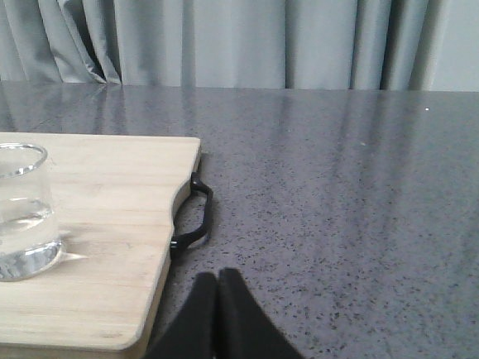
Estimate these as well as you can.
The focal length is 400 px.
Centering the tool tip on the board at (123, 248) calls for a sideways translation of 0.057 m left.
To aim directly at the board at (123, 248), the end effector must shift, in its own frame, down.
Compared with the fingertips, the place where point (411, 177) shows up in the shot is higher.
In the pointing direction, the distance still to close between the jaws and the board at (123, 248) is 0.117 m.
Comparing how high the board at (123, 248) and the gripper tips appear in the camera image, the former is higher.
